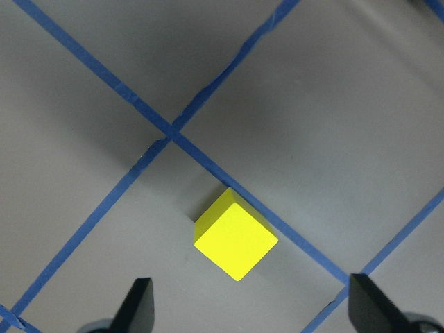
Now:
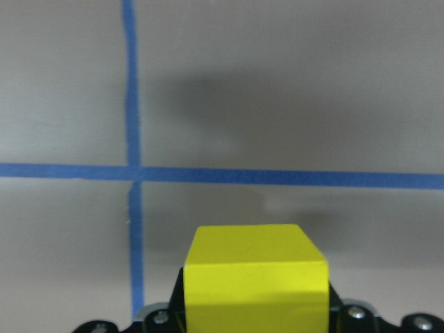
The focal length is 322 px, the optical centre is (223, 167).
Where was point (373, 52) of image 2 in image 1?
[360, 102]
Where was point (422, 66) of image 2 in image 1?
[388, 123]
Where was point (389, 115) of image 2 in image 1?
[355, 149]
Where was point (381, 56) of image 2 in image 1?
[365, 107]
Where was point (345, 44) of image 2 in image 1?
[344, 90]
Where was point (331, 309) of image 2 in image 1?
on the gripper
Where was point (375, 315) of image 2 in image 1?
on the gripper
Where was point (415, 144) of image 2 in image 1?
[364, 175]
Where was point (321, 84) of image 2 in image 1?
[318, 112]
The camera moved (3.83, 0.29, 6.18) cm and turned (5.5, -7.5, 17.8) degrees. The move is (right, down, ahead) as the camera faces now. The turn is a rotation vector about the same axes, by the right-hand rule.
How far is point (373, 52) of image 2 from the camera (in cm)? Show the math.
Match in image 1: (360, 102)
Lens distortion: small
With the camera's turn undone = (360, 102) rotated by (-5.5, 7.5, -17.8) degrees = (385, 83)
Parallax in y = 83 - 52 = 31 px
Pixels from centre = 83 - 167 = -84 px
Depth = (focal length * move down - pixels from centre * move ahead) / parallax = (322 * 0.29 - (-84) * 6.18) / 31 = (93.38 - (-519.12)) / 31 = 612.5 / 31 = 19.8 cm
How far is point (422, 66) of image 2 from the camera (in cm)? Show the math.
Match in image 1: (388, 123)
Lens distortion: small
With the camera's turn undone = (388, 123) rotated by (-5.5, 7.5, -17.8) degrees = (423, 94)
Parallax in y = 94 - 66 = 28 px
Pixels from centre = 94 - 167 = -73 px
Depth = (focal length * move down - pixels from centre * move ahead) / parallax = (322 * 0.29 - (-73) * 6.18) / 28 = (93.38 - (-451.14)) / 28 = 544.52 / 28 = 19.4 cm
